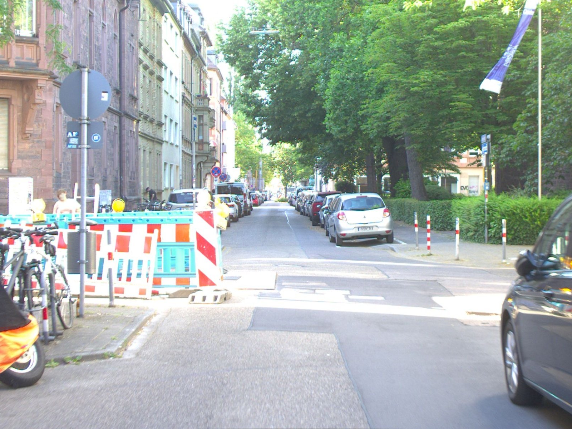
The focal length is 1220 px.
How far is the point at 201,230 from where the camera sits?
16.9 meters

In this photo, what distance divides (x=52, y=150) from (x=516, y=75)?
15.5 metres

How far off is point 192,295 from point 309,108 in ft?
157

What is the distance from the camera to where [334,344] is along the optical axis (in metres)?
12.2

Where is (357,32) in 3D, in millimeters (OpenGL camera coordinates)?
(2857, 7220, -48941)

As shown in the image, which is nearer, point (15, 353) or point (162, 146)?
point (15, 353)

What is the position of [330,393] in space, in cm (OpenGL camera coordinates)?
(34, -136, -934)

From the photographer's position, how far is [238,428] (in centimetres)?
791

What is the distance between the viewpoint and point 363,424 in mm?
8086

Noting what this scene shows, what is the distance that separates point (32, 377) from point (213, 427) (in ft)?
6.70

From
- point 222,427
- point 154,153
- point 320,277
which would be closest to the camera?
point 222,427

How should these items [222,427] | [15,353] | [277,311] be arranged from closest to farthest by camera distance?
1. [222,427]
2. [15,353]
3. [277,311]

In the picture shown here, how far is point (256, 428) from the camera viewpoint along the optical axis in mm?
7961

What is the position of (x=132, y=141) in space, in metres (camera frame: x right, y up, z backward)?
(-6.36, 2.99, -50.61)

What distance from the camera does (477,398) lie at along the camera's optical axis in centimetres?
917

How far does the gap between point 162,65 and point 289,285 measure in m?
45.7

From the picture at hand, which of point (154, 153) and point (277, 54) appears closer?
point (154, 153)

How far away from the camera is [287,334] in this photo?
42.2 ft

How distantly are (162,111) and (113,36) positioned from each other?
17.2m

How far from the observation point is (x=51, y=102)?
33.7m

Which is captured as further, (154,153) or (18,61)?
(154,153)

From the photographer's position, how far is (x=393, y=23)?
147ft

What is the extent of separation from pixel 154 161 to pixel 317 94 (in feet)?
33.5
